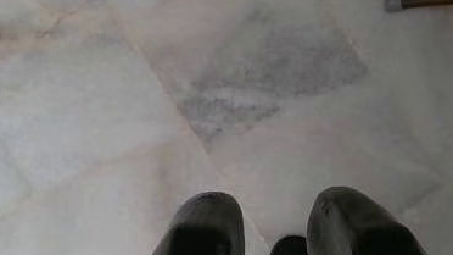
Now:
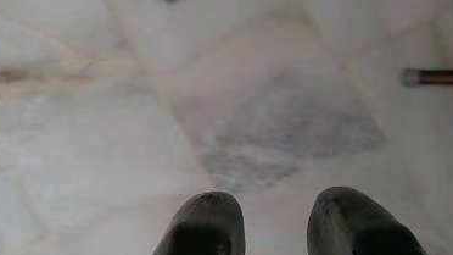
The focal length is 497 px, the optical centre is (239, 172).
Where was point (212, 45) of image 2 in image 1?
out of view
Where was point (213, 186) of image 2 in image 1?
[195, 133]
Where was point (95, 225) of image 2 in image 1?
[79, 178]
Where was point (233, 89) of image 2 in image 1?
[206, 31]
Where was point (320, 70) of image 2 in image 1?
[297, 2]
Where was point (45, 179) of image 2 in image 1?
[27, 138]
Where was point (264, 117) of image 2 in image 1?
[240, 57]
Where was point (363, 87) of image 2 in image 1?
[343, 17]
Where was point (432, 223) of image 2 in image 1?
[421, 154]
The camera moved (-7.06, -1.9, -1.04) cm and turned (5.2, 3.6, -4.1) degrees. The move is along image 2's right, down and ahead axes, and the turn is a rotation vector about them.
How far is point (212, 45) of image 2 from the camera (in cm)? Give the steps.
In image 1: out of view, so can't triangulate
Estimated depth ≈ 75.6 cm
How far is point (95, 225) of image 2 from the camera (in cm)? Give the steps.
In image 1: (79, 178)
Lens distortion: small
Corrected for the turn = (79, 178) rotated by (-5.2, -3.6, 4.1) degrees = (41, 211)
Parallax in x = 41 − 95 = -54 px
Pixels from centre = 41 − 239 = -198 px
Depth = (focal length × move right − pixels from centre × move ahead) / parallax = (497 × (-7.06) − (-198) × (-1.04)) / (-54) = (-3508.82 − 205.92) / (-54) = -3714.74 / (-54) = 68.8 cm
